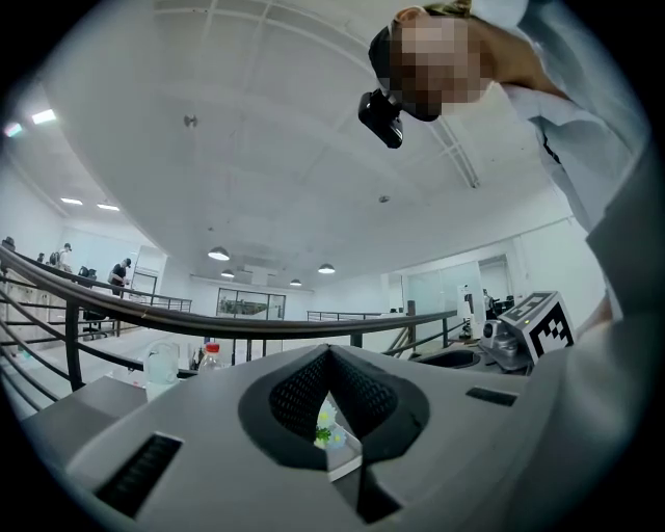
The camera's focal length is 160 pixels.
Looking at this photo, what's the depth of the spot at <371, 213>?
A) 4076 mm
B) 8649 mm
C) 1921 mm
A
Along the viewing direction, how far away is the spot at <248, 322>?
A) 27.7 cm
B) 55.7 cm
B
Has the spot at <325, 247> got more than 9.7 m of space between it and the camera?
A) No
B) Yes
A
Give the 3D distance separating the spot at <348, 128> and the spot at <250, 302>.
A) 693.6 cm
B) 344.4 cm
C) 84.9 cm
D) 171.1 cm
A
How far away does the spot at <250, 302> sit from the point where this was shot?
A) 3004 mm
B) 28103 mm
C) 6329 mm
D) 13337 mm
C
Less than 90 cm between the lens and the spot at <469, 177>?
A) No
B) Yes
A
